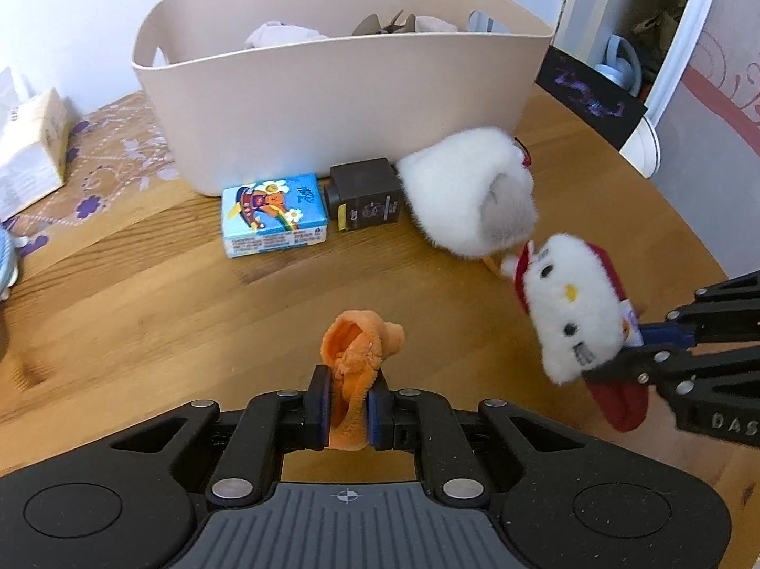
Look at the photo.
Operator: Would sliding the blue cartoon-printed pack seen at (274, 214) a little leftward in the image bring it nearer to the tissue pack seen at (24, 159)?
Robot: yes
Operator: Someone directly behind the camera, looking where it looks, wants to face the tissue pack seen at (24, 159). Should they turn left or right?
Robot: left
